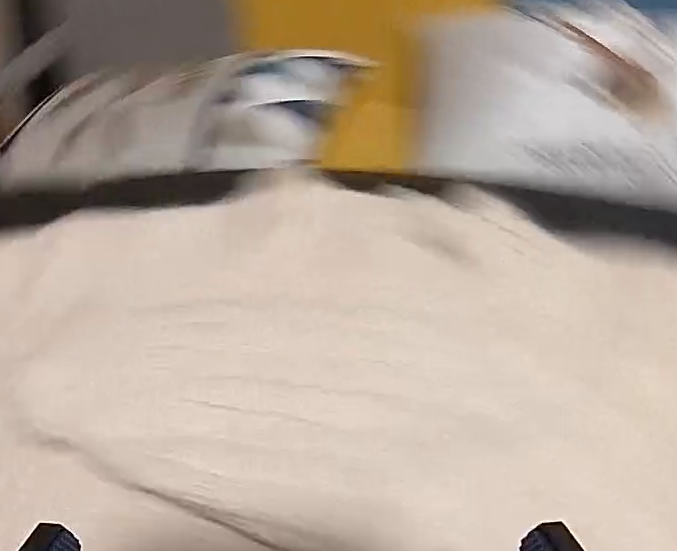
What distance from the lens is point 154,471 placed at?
7.88 inches

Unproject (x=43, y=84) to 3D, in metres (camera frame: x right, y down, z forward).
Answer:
(-0.515, -0.359, 0.987)

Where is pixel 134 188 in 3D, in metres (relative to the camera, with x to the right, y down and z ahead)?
(-0.144, -0.065, 0.426)

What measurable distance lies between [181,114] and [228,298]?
19.77 inches

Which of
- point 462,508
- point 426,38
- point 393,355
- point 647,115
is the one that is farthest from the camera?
point 426,38

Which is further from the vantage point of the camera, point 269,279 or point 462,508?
point 269,279

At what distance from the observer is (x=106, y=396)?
23.4cm

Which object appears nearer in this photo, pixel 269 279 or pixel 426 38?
pixel 269 279

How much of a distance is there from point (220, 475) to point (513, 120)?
1.785 feet

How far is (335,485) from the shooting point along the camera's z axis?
0.625 feet

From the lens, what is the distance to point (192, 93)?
745 mm

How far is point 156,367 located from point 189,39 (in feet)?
2.614

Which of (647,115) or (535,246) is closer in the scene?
(535,246)

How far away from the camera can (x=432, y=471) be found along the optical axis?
19.0 cm

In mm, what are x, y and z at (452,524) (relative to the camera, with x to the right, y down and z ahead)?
(35, 73, 173)

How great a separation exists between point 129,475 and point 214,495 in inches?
1.34

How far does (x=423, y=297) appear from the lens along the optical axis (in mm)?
261

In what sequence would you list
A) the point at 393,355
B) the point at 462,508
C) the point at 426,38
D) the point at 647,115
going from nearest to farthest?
1. the point at 462,508
2. the point at 393,355
3. the point at 647,115
4. the point at 426,38

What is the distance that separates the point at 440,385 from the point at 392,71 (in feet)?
2.388

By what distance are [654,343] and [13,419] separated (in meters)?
0.265

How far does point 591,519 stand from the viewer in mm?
166

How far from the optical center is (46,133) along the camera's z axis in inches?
30.14

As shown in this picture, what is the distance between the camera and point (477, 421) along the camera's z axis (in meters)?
0.205
